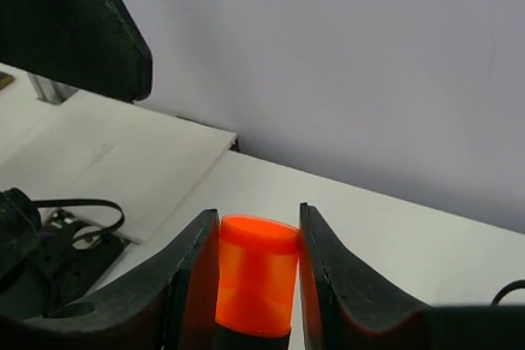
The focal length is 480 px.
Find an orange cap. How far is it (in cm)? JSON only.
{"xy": [257, 247], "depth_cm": 13.9}
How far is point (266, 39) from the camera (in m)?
0.463
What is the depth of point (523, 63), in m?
0.358
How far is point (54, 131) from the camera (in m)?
0.613
